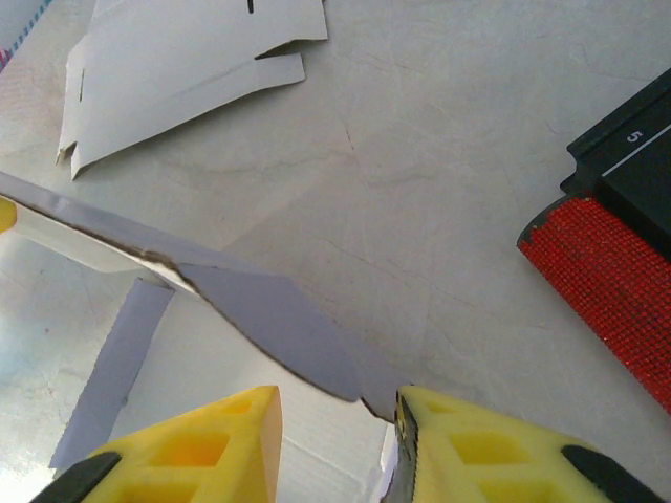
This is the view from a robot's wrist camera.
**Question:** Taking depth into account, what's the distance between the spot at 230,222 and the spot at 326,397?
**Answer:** 14.2 cm.

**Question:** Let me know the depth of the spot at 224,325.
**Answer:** 27.6 cm.

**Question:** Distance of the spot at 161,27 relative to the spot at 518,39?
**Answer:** 30.6 cm.

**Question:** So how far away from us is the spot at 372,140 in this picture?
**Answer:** 26.8 cm.

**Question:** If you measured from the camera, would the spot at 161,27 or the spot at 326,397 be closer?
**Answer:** The spot at 326,397.

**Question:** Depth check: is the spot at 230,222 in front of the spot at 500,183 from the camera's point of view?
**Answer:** No.

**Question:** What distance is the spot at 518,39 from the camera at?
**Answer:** 24.6 cm.

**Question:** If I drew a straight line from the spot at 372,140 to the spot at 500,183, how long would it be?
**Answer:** 8.6 cm.

